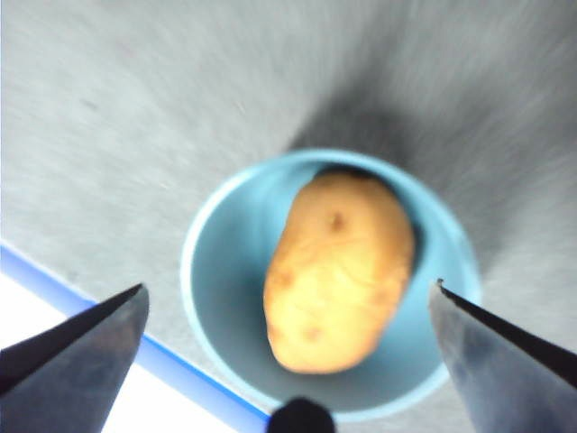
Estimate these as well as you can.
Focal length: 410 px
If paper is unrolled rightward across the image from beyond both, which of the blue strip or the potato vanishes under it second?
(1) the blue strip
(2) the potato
2
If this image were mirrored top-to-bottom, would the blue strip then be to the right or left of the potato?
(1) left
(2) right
1
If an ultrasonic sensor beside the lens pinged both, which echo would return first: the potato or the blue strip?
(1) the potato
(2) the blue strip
1
